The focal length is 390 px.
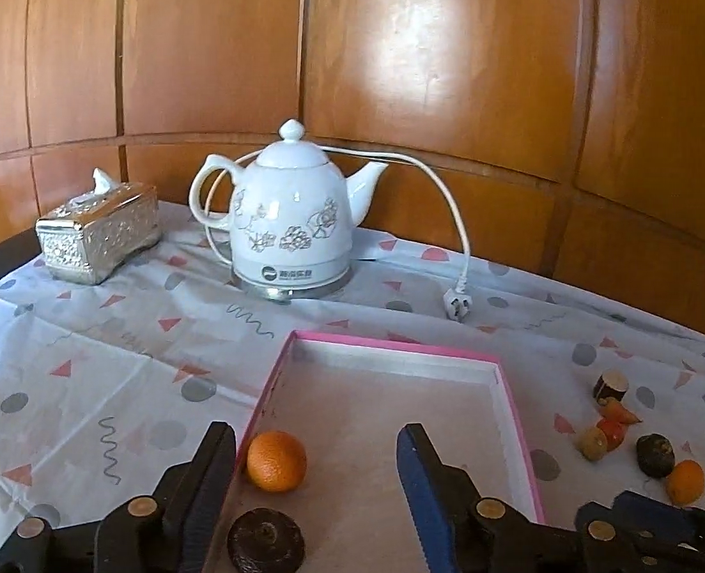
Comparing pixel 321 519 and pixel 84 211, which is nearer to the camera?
pixel 321 519

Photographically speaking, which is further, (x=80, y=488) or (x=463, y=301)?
(x=463, y=301)

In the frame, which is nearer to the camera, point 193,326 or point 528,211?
point 193,326

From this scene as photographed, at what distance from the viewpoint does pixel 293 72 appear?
515 millimetres

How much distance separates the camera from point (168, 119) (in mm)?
596

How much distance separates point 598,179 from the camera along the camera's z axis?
45.8 cm

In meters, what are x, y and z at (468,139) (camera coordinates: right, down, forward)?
(0.160, -0.201, 0.494)

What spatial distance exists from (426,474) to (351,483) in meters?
0.170

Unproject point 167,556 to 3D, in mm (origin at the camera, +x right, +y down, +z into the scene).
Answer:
(-35, 51, 56)

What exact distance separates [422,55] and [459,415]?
1.462 ft

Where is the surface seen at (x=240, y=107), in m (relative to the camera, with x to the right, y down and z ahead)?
(-0.170, -0.288, 0.559)

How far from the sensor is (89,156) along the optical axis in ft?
2.197

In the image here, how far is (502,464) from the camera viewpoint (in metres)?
0.257

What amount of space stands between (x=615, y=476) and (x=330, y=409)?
0.258 m

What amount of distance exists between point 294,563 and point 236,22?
2.187ft

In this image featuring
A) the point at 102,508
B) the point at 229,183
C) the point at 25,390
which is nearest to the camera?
the point at 102,508

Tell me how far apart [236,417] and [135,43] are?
682 mm

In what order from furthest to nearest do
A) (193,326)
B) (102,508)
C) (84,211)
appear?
(84,211)
(193,326)
(102,508)

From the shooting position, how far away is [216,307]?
15.90 inches

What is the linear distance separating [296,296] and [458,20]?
0.427 meters

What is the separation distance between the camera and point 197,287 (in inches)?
17.46

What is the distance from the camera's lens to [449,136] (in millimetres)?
499

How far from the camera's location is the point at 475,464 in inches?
10.06
